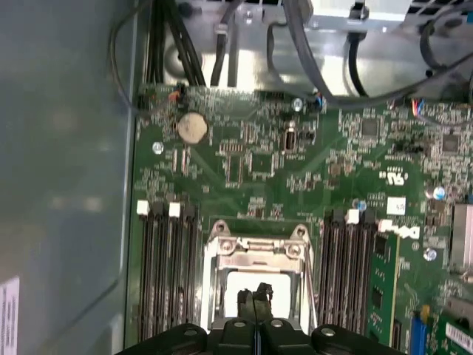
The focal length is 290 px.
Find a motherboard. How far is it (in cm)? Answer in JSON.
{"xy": [370, 181], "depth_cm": 20.5}
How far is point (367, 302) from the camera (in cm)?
20.0
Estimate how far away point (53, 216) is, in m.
0.119
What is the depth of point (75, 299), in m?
0.139
